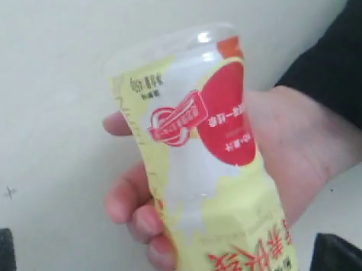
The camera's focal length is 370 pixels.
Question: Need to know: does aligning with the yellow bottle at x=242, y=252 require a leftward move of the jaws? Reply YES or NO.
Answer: NO

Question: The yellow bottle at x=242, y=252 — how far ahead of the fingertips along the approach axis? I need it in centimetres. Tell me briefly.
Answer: 0.9 centimeters ahead.

